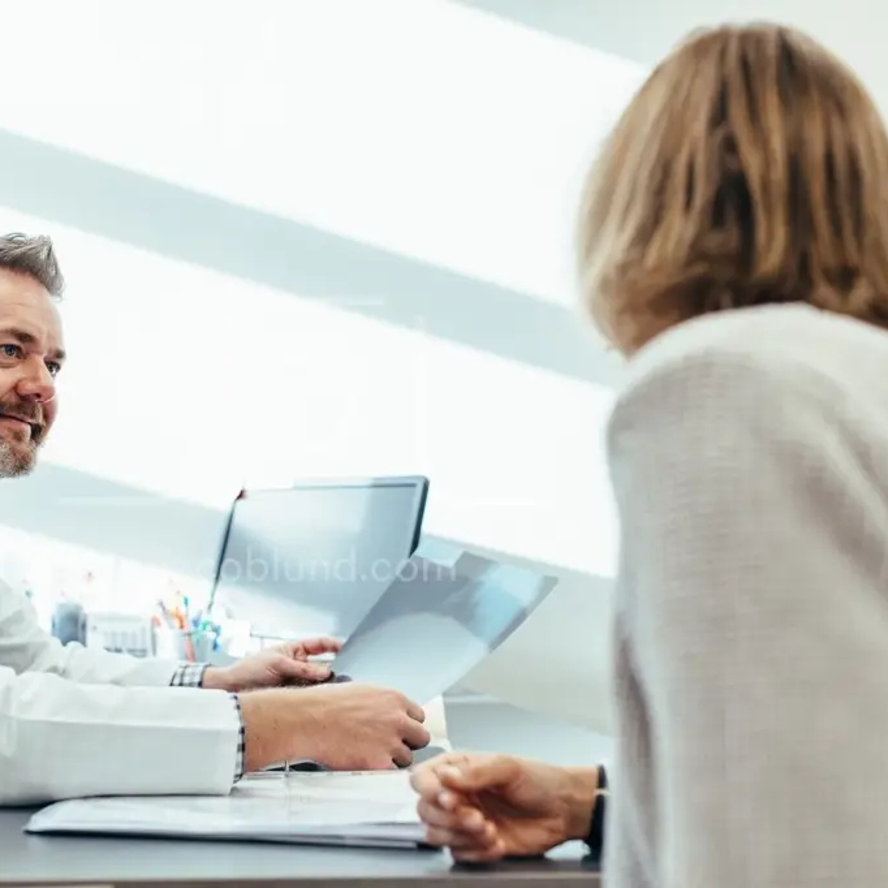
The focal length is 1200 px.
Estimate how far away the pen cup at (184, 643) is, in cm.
219.1
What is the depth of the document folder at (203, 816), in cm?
97.0
